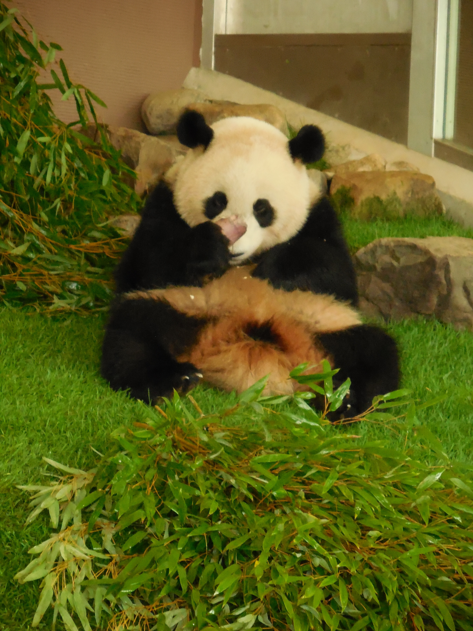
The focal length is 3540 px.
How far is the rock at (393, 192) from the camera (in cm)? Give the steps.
Edge pixels: (330, 196), (437, 193)
Actual size ≈ 33.4 cm
Size in pixels = √((437 − 330)² + (196 − 193)²) = 107 px
Depth = focal length × actual size ÷ size in pixels = 3540 × 33.4 ÷ 107 = 1105.0 cm
